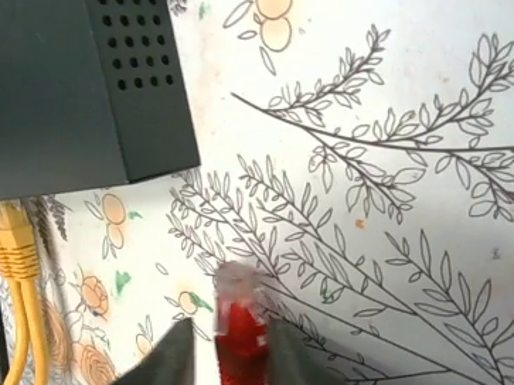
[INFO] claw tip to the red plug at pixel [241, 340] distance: 1.0 cm
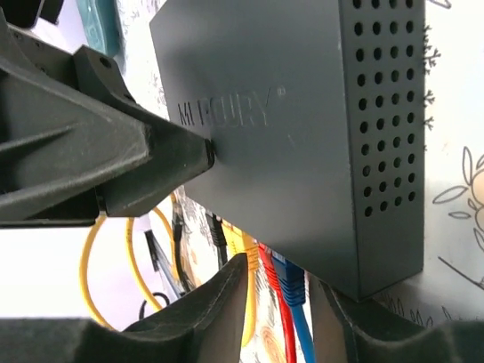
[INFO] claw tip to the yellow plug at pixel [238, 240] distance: 4.0 cm
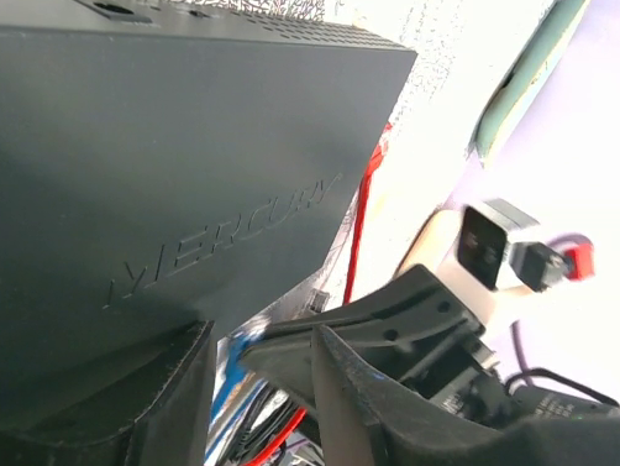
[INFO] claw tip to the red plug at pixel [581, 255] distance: 20.0 cm
